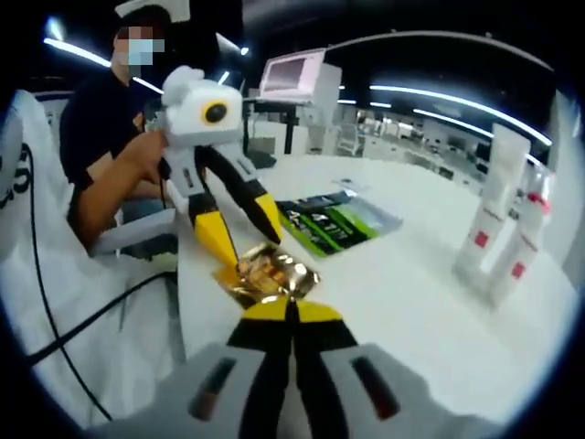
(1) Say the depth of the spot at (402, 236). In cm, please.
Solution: 21.6 cm
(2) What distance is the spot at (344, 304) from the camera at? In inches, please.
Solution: 5.0 in
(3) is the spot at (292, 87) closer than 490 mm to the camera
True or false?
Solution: false
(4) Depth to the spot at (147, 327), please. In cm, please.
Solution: 11.3 cm
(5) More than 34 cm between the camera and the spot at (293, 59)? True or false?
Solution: true
